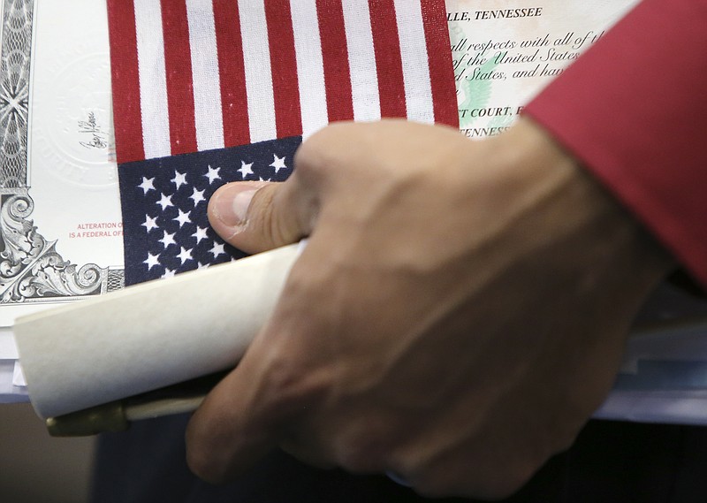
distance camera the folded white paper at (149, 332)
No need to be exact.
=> approximately 21 cm
